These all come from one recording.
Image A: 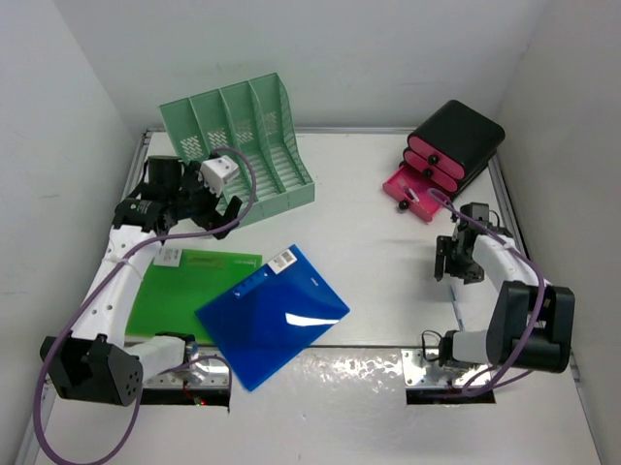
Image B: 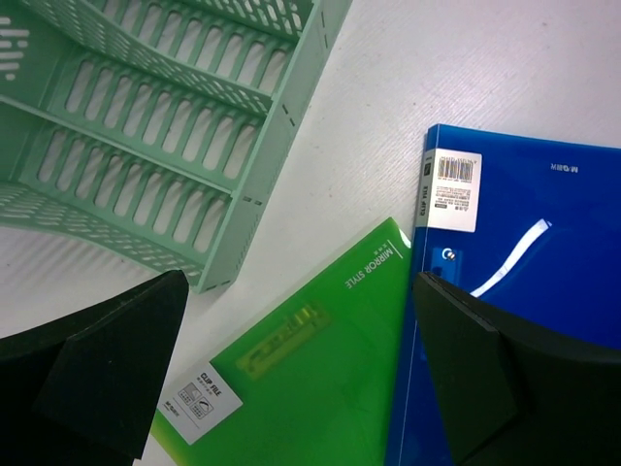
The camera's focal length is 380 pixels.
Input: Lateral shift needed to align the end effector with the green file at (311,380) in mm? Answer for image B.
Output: 4 millimetres to the right
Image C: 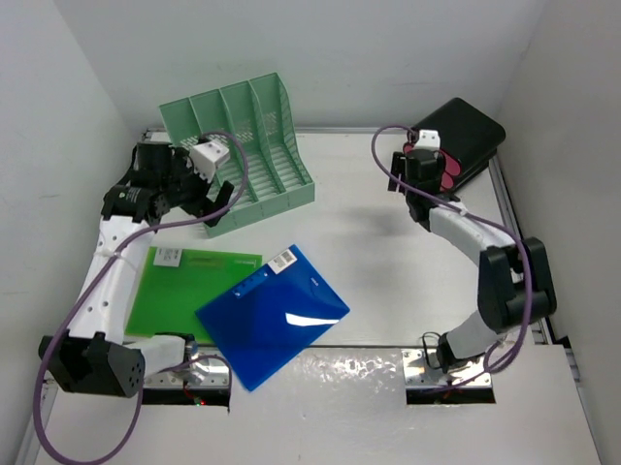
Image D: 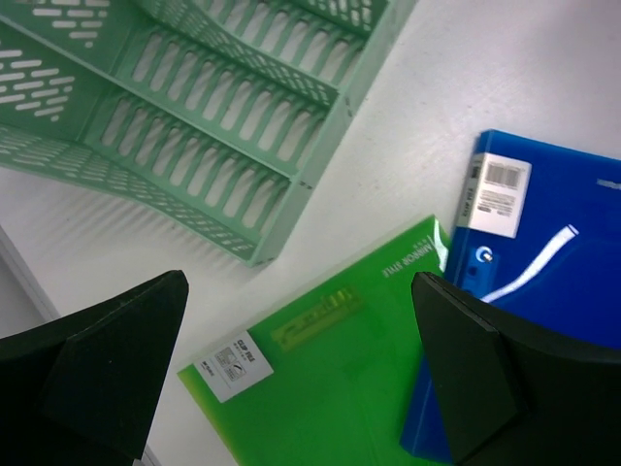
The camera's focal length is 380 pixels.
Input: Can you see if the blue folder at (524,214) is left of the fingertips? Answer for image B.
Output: no
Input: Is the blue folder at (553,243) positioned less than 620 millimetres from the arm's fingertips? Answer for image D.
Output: yes
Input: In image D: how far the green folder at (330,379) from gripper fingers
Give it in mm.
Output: about 266 millimetres
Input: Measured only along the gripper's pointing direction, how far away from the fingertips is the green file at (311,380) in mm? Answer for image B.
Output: about 40 millimetres
